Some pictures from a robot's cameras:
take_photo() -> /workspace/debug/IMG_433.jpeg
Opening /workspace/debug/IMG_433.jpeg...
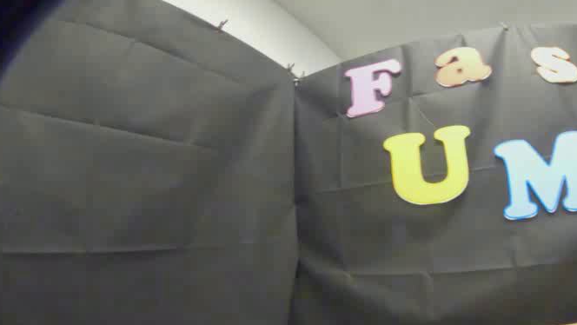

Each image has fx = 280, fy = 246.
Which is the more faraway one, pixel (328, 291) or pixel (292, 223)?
Pixel (292, 223) is farther.
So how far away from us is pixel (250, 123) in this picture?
About 131.8 cm from the camera.
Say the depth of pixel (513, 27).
Roughly 84.0 cm.
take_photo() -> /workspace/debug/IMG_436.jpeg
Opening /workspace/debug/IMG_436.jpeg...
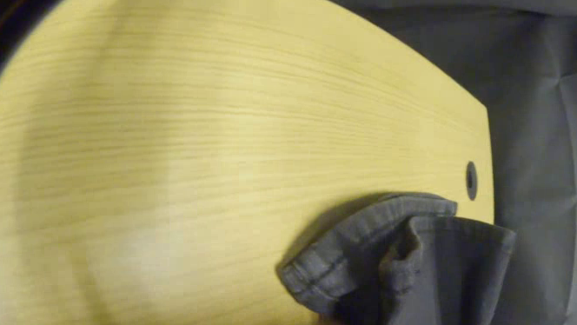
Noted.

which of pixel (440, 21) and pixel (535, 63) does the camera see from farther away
That would be pixel (440, 21).
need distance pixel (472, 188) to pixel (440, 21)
It's about 82.6 cm.
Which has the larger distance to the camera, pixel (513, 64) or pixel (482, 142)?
pixel (513, 64)
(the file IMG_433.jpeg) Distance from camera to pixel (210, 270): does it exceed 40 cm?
Yes
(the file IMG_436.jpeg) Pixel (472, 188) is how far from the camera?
Somewhere near 32.7 cm.
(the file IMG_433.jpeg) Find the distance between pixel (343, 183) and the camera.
Somewhere near 122.9 cm.
